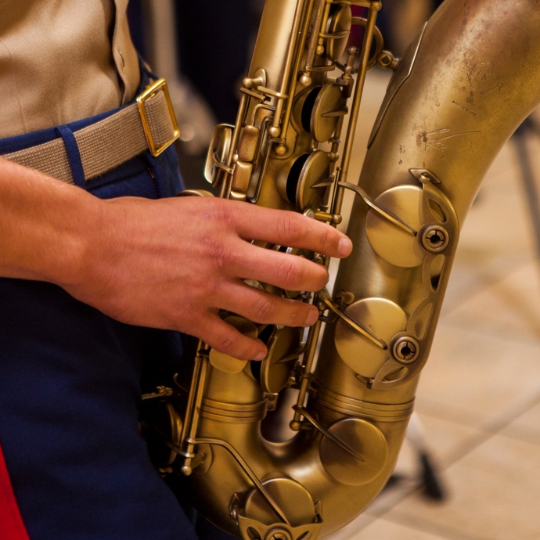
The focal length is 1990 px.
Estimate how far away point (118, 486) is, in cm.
114.9
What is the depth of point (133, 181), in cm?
120.2
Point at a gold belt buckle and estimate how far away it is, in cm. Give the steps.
Location: (157, 117)
Edges: (154, 83), (162, 151)
Apparent span = sqrt((162 - 154)^2 + (151 - 83)^2) = 68 px
Physical span: about 4.2 cm
Distance = focal length * physical span / apparent span = 1990 * 4.2 / 68 = 122.9 cm
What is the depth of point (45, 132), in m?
1.15
